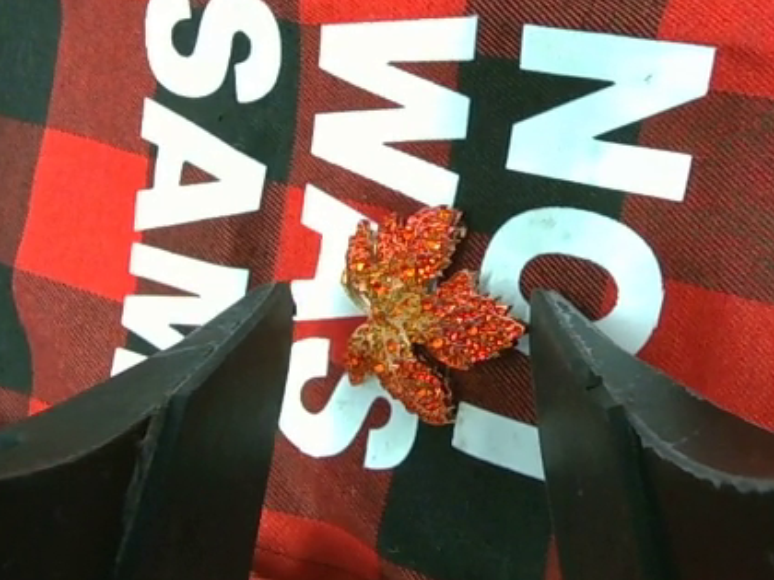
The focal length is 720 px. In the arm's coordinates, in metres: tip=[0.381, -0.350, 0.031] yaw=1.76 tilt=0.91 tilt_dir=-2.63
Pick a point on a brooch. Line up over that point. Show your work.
Brooch: pixel (426, 323)
Going straight down, the gripper lands at: (418, 301)
Error right in the image ≈ 0.001 m
Error up in the image ≈ -0.005 m
Image right, in the arm's axes = (cos(yaw), sin(yaw)) = (cos(1.76), sin(1.76)) = (-0.188, 0.982)
Image up, in the arm's axes = (-sin(yaw), cos(yaw)) = (-0.982, -0.188)
Move = error right × image right + error up × image up = 0.001 × (-0.188, 0.982) + (-0.005) × (-0.982, -0.188) = (0.005, 0.002) m
New position = tip + move = (0.381, -0.350) + (0.005, 0.002) = (0.386, -0.348) m
Distance to move = √(0.005² + 0.002²) = 0.005 m
Lined up before the move (within 0.02 m)? 0.005 < 0.02, so yes
